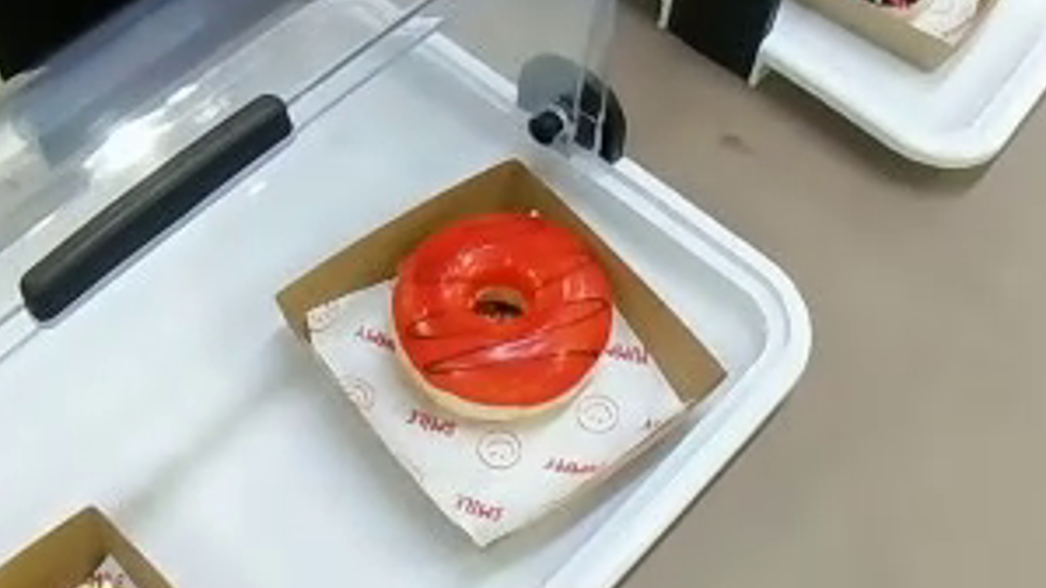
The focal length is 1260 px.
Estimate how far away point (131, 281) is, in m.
0.549
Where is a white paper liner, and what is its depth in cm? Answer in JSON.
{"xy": [495, 477], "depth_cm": 50.6}
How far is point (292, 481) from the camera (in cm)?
50.6
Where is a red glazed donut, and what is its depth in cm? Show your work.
Location: (502, 302)
Edge pixels: (393, 316), (610, 316)
Apparent span = 610 - 393 = 217 px
Real span ≈ 8.9 cm
Distance = focal length · real span / apparent span = 1260 · 8.9 / 217 = 51.7 cm
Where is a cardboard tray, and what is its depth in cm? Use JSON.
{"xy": [64, 554], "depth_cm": 46.4}
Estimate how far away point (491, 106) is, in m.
0.599
